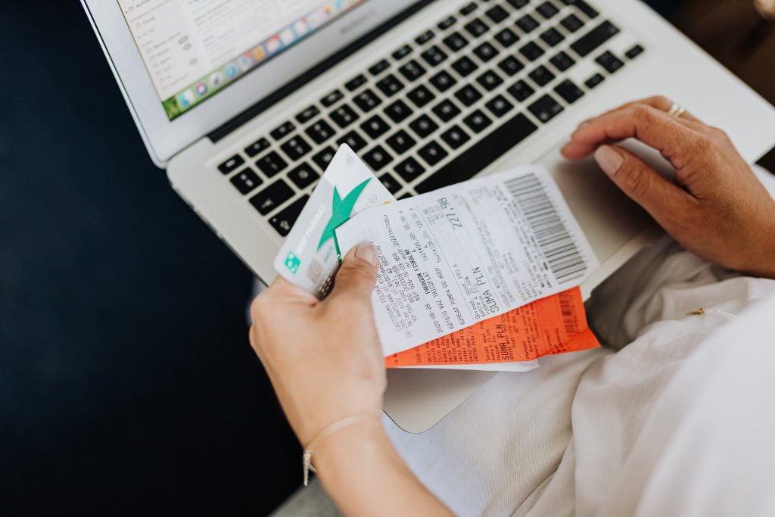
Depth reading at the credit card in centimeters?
54.8 cm
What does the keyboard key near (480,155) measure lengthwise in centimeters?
9.4 cm
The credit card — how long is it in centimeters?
8.0 cm
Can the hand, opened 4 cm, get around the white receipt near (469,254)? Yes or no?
No
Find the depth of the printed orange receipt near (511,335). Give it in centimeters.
61.5 cm
